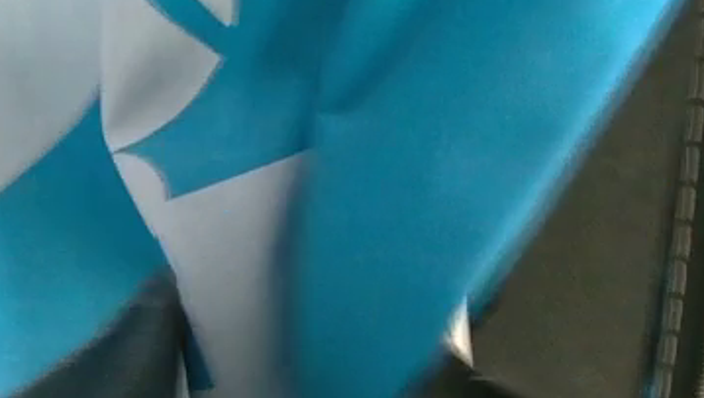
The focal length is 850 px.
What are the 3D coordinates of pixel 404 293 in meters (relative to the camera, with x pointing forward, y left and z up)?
(0.104, -0.006, -0.011)

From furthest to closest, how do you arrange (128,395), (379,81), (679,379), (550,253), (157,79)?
(679,379) → (550,253) → (157,79) → (379,81) → (128,395)

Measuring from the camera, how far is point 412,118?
0.108 metres

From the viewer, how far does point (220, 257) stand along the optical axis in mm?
118

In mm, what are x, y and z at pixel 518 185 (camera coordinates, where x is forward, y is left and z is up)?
(103, -20, 2)

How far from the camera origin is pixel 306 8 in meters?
0.126

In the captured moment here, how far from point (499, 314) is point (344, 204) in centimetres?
9.9

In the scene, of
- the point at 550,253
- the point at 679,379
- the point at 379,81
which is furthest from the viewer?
the point at 679,379

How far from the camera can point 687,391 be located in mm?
228

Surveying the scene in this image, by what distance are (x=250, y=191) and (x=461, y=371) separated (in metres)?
0.040

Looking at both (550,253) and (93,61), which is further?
(550,253)

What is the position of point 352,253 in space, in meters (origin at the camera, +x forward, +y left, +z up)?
(0.108, 0.000, -0.007)

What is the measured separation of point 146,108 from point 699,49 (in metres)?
0.134

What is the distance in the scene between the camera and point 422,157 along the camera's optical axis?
107mm

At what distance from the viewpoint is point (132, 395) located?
0.091m

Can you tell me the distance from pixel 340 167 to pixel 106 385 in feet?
0.134

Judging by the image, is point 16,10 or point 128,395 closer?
point 128,395

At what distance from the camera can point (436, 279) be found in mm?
103

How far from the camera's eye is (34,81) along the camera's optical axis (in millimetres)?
146

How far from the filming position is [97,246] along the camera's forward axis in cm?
15.4

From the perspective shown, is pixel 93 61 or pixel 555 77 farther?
pixel 93 61

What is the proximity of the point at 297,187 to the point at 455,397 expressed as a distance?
0.129 feet

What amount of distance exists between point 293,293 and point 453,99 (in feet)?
0.109
